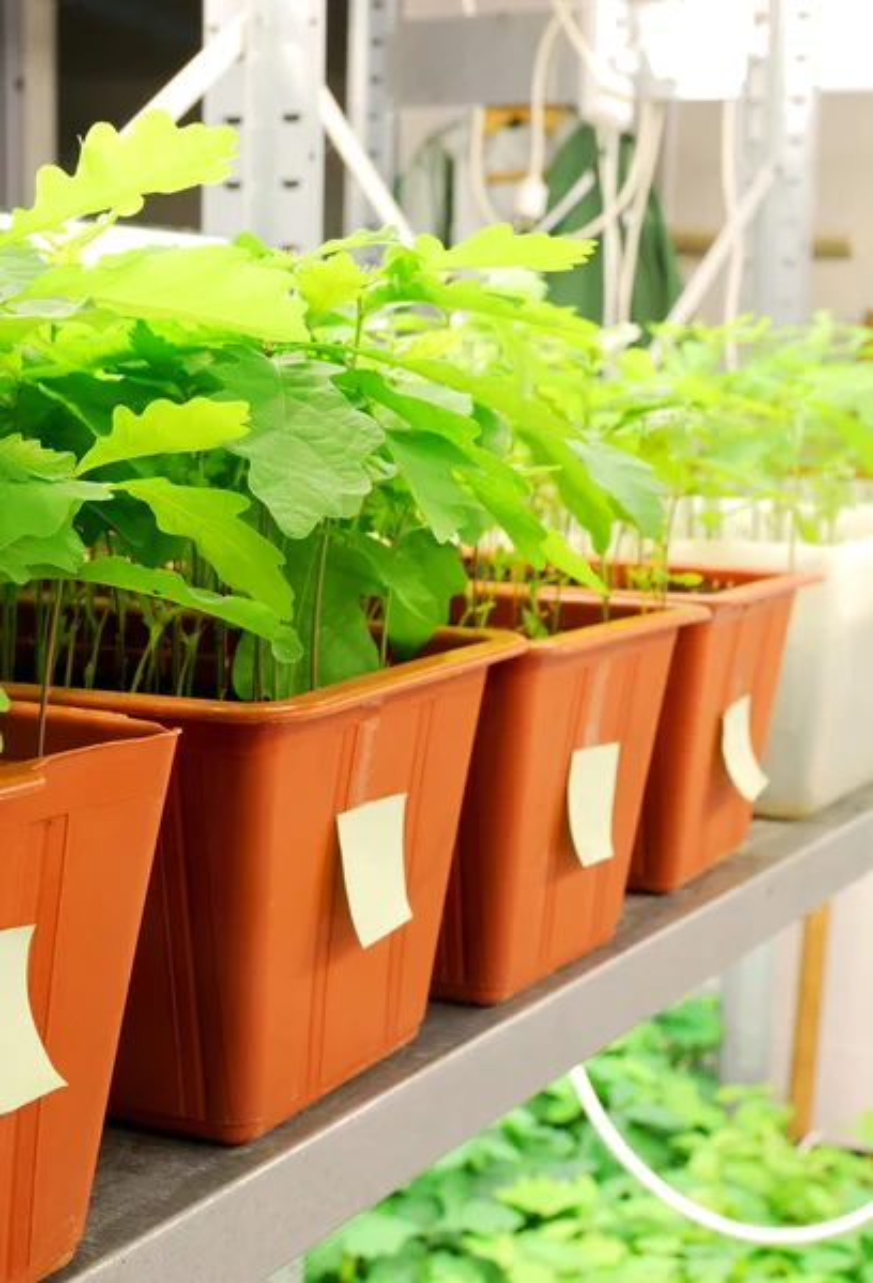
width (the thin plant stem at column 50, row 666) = 3 millimetres
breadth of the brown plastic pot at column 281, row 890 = 171 millimetres
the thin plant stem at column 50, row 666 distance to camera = 871 millimetres
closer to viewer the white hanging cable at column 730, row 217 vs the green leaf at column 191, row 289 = the green leaf
